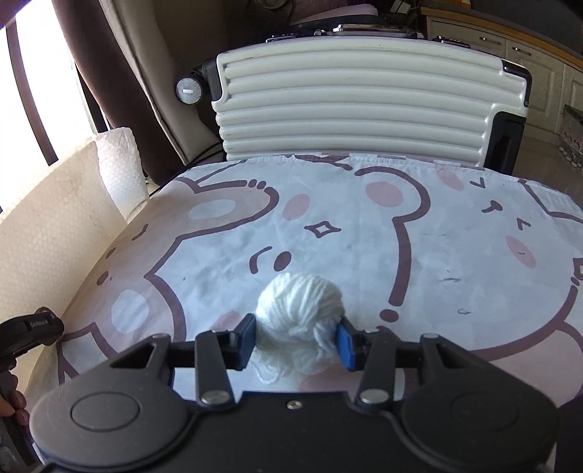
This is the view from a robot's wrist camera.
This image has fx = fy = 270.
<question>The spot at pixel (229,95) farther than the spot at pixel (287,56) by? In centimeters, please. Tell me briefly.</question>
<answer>Around 5.6 cm, I think.</answer>
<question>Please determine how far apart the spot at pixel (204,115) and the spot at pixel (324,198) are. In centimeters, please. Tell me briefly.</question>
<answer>Best guess: 27.9 cm.</answer>
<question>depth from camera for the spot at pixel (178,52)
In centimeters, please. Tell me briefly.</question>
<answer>Roughly 33.5 cm from the viewpoint.</answer>
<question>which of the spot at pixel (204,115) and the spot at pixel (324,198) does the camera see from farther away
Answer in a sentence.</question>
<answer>That's the spot at pixel (204,115).</answer>
